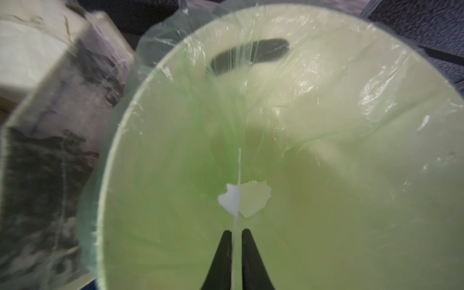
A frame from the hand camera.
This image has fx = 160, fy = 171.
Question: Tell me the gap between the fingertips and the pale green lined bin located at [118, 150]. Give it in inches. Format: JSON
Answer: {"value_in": 3}

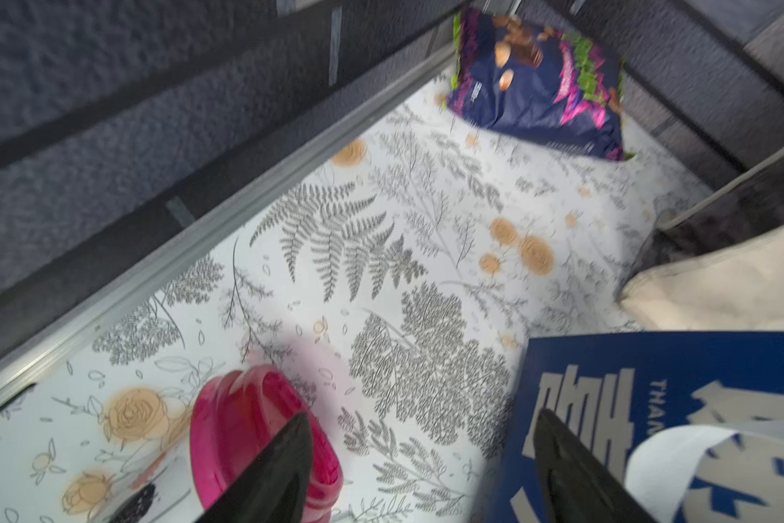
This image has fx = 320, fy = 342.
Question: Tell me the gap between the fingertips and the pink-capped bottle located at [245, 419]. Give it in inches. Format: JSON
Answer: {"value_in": 4}

